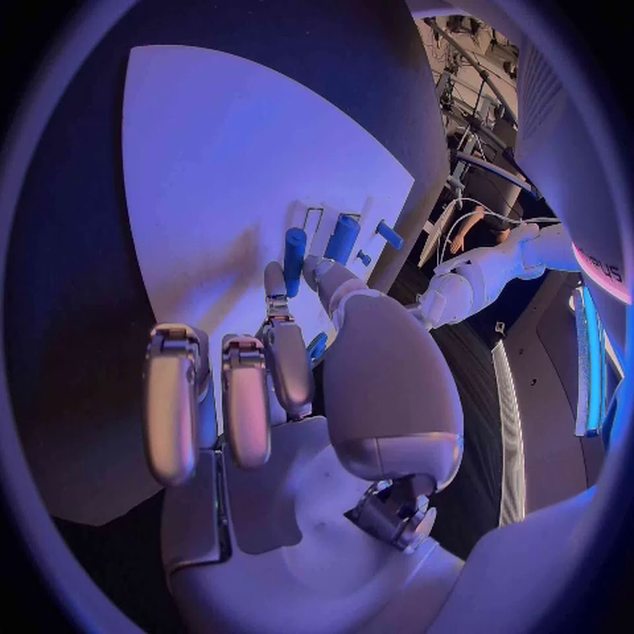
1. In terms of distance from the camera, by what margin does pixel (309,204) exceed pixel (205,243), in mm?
36
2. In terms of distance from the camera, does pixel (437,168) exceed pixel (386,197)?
yes
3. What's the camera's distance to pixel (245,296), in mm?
149
